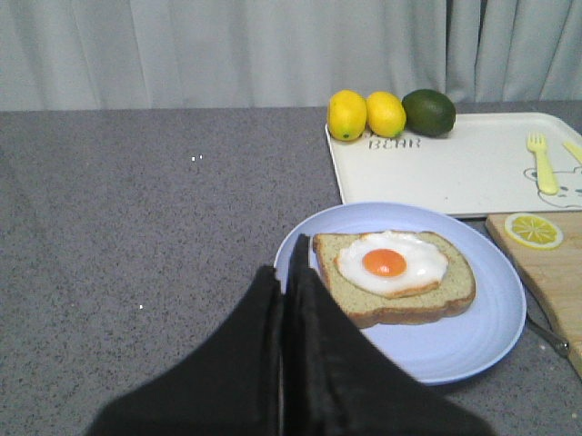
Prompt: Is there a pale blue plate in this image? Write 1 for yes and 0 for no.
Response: 1

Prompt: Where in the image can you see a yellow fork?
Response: [544, 163]

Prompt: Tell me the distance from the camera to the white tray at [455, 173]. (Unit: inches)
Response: Around 24.0 inches.

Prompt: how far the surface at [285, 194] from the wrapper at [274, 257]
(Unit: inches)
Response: No wrapper in this image.

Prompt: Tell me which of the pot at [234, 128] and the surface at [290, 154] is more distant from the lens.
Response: Can't see any pot.

